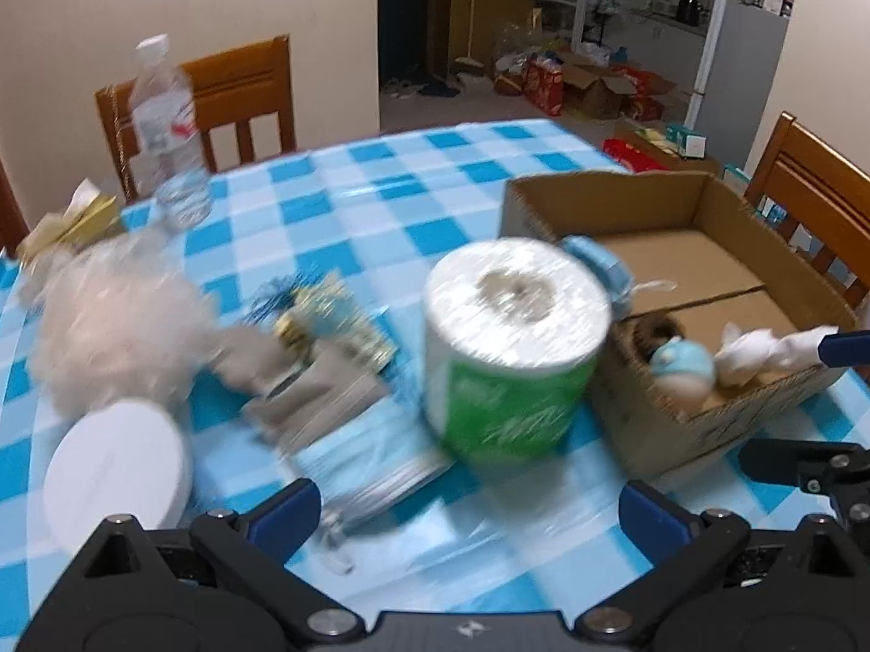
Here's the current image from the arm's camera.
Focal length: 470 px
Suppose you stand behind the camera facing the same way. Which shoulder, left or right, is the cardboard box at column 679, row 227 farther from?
left
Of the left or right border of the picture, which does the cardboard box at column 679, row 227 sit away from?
left
